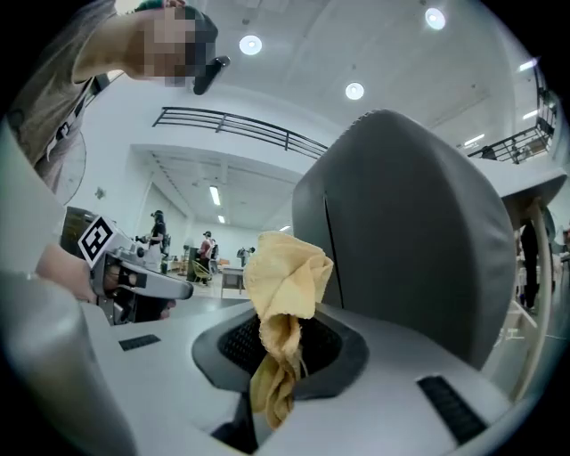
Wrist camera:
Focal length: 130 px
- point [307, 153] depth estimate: 3.03 m
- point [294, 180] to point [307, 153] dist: 0.78 m
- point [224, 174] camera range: 2.87 m
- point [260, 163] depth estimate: 2.35 m
